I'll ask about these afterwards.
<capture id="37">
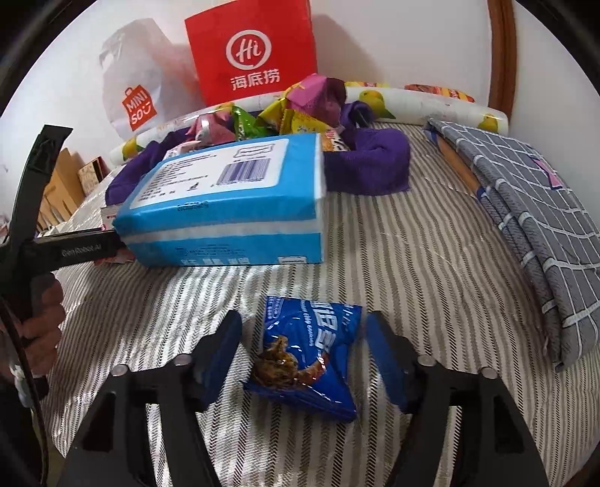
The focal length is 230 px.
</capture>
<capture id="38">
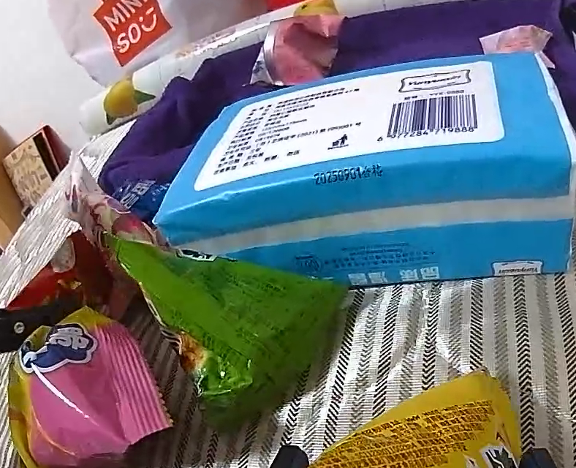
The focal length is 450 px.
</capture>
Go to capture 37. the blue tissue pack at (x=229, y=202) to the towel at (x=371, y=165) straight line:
12.4 centimeters
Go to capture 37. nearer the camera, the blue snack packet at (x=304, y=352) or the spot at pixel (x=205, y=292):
the blue snack packet at (x=304, y=352)
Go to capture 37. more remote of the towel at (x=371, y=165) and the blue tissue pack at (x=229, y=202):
the towel
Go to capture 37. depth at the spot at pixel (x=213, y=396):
6.6 centimeters
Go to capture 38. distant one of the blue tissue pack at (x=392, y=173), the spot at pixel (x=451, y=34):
the spot at pixel (x=451, y=34)
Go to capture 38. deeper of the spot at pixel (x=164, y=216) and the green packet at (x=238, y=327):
the spot at pixel (x=164, y=216)
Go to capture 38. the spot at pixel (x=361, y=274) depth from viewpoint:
17.3 centimeters
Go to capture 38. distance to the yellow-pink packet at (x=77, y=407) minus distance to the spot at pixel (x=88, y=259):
-9.4 centimeters
